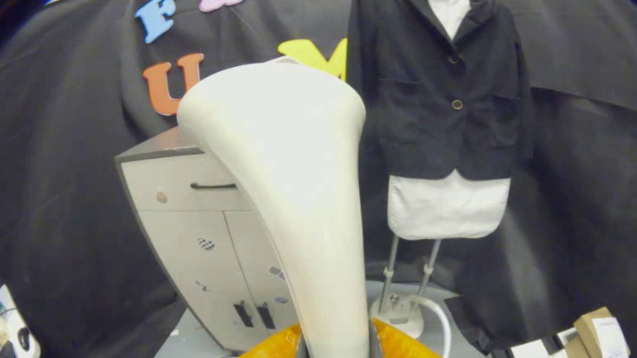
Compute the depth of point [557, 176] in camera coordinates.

63.2 cm.

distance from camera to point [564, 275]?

55.8 cm.

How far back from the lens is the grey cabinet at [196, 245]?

48.8 cm.

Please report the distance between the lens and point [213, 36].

80.8 cm.

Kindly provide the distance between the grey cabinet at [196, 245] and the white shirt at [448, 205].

53.3 cm.

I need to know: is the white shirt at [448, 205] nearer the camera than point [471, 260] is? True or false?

True.

